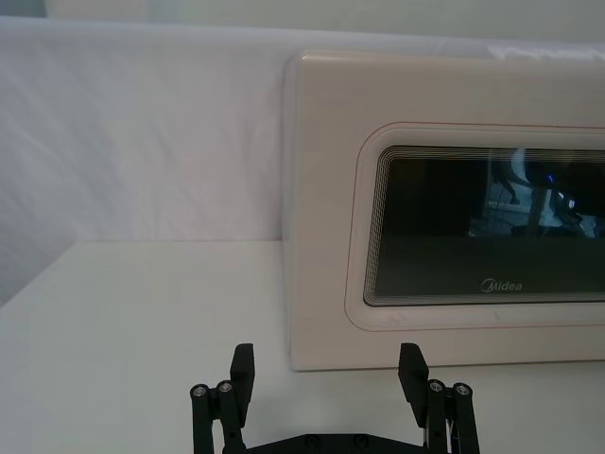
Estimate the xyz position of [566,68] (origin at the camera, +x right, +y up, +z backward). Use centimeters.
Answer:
(15.9, 9.7, -22.7)

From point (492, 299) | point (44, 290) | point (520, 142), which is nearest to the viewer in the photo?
point (520, 142)

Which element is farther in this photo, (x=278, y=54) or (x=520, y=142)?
(x=278, y=54)

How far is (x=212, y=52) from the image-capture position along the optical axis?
0.461 metres

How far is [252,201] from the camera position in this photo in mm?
551

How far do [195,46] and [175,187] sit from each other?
187 millimetres

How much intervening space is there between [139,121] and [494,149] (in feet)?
1.397

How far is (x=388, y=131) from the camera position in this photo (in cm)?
23.2

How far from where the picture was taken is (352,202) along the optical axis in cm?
24.9

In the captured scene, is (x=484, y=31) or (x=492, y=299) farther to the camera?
(x=484, y=31)

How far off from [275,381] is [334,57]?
0.258 m

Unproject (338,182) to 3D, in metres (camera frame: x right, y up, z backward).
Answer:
(0.021, 0.029, -0.243)

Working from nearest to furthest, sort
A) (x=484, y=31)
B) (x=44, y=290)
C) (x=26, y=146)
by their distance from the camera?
(x=44, y=290)
(x=26, y=146)
(x=484, y=31)

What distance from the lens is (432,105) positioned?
0.746 feet

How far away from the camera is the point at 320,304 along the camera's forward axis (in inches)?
11.10

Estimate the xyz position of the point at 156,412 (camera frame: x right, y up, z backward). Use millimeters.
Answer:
(-115, -143, -287)

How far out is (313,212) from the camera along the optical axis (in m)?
0.250

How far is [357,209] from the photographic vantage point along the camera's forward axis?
0.252 metres

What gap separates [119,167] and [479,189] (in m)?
0.452

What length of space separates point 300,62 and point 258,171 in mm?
327

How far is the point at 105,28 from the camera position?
43.9 centimetres

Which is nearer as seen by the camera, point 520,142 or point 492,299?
point 520,142

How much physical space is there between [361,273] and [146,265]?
329mm
